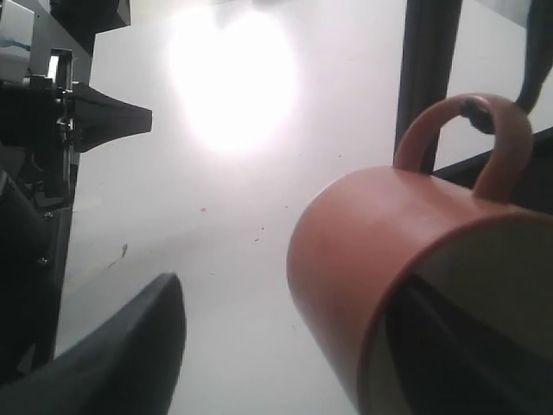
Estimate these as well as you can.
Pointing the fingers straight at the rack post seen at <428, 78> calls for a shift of 7 centimetres to the right and 5 centimetres up.
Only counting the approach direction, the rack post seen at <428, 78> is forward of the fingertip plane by 9 centimetres.
